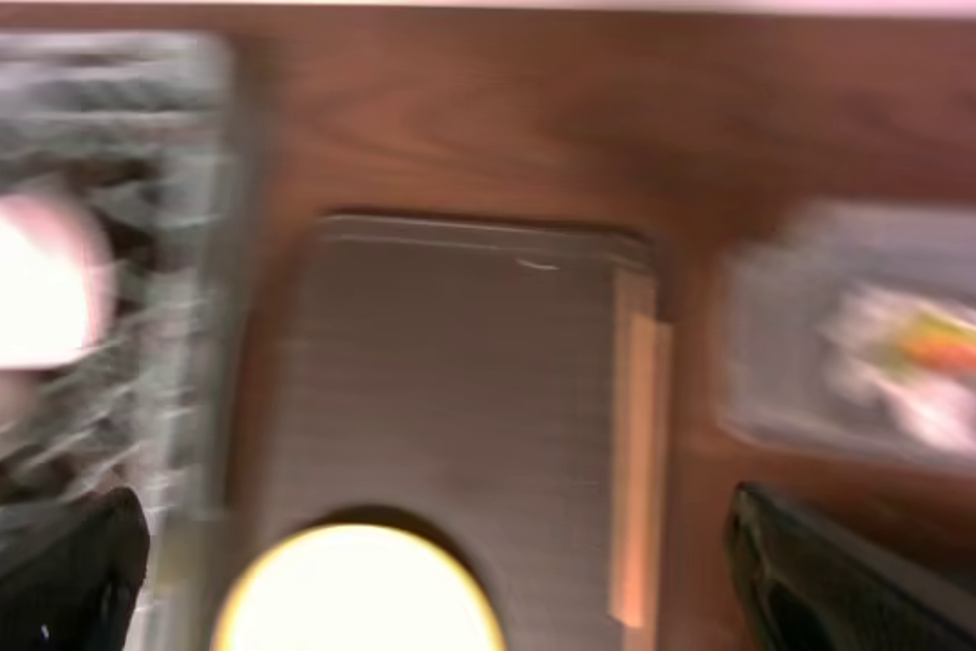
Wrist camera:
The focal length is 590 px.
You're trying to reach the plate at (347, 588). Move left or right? left
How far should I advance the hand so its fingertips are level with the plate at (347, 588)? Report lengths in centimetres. 22.2
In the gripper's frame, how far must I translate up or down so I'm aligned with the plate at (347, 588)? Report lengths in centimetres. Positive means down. 26.6
